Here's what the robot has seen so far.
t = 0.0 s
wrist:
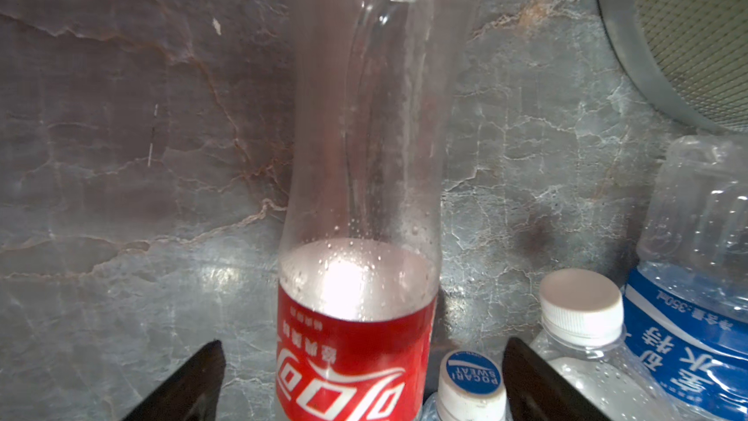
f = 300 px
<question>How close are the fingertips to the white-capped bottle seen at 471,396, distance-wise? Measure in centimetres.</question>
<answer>6.8 cm</answer>
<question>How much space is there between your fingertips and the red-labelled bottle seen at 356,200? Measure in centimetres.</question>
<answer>6.9 cm</answer>
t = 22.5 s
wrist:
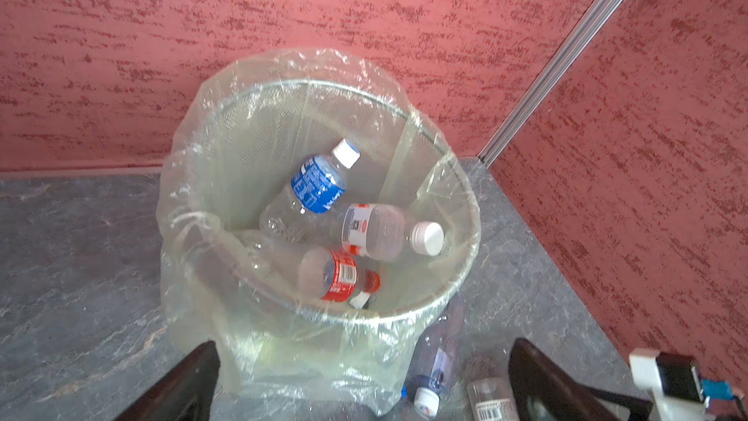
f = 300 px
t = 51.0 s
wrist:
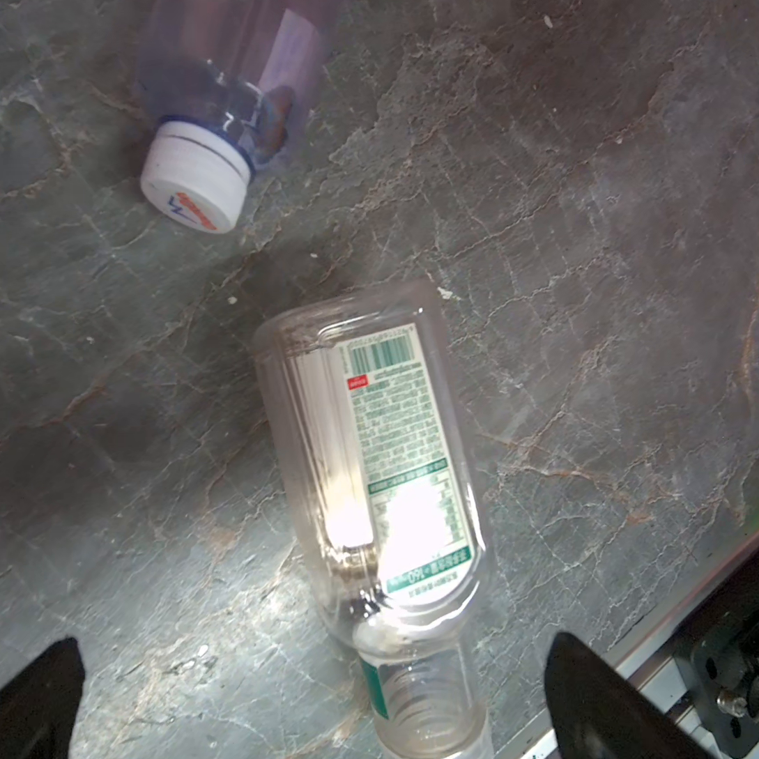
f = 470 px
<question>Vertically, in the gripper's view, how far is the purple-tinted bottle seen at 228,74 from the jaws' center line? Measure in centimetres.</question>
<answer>up by 10.4 cm</answer>
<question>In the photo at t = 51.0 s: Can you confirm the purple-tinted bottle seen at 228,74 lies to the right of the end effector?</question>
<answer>no</answer>
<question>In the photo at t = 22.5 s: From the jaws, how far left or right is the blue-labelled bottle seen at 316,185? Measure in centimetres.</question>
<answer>left by 5.6 cm</answer>
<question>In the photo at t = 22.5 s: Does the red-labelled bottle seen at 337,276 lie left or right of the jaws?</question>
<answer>left</answer>
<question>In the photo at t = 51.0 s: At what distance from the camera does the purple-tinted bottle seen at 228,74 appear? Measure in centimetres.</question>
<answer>13.6 cm</answer>
